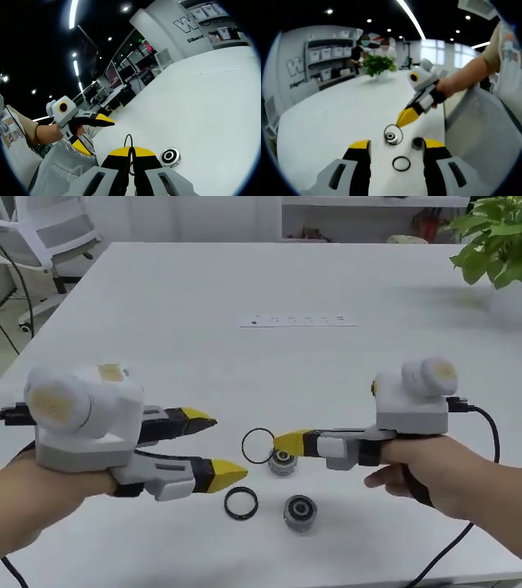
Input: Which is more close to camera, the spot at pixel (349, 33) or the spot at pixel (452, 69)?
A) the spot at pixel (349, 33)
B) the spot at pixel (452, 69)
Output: A) the spot at pixel (349, 33)
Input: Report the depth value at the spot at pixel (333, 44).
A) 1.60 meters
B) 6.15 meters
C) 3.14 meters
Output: A) 1.60 meters
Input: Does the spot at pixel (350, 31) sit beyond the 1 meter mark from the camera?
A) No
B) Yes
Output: B) Yes
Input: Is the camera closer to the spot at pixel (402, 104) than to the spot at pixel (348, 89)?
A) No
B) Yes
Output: B) Yes
